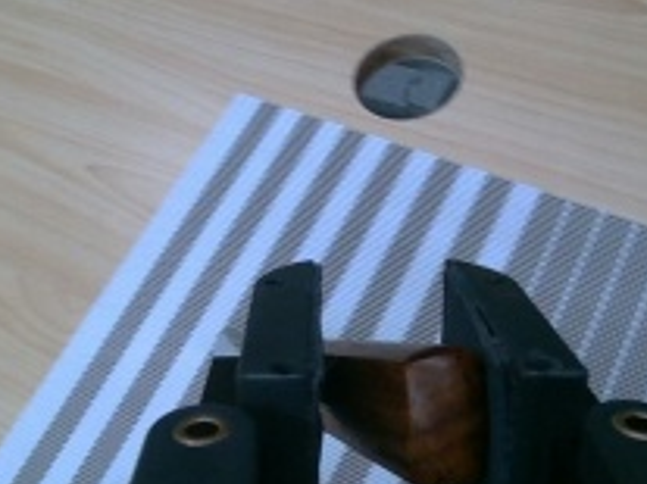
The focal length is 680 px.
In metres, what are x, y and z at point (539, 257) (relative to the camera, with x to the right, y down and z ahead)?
(0.083, 0.006, 0.261)

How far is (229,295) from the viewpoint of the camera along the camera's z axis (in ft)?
0.922

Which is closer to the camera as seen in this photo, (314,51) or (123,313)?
(123,313)

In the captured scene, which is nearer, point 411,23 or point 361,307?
point 361,307

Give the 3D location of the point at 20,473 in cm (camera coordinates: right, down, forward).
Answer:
(-12.0, 9.2, 26.4)

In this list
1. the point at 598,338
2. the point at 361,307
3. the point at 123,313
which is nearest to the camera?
the point at 598,338

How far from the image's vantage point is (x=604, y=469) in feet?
0.209

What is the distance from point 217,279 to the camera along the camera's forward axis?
0.286 meters

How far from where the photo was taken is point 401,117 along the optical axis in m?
0.307

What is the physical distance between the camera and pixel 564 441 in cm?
7.5

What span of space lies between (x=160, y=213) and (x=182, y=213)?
0.011 metres

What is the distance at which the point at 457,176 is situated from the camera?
0.934 feet

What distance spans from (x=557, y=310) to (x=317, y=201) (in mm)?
108

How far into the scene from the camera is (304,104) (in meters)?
0.320

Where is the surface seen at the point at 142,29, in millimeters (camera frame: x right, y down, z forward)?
(-96, -113, 366)

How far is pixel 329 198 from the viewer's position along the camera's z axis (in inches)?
11.52

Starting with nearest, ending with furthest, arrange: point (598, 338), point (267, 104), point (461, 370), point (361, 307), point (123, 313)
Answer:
point (461, 370), point (598, 338), point (361, 307), point (123, 313), point (267, 104)

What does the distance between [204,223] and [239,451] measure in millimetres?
241

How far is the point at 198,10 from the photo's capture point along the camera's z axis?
0.364 m

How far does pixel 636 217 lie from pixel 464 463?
21.0cm

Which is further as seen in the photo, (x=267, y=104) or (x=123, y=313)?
(x=267, y=104)

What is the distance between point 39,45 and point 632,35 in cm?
30.3

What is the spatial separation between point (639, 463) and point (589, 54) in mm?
272
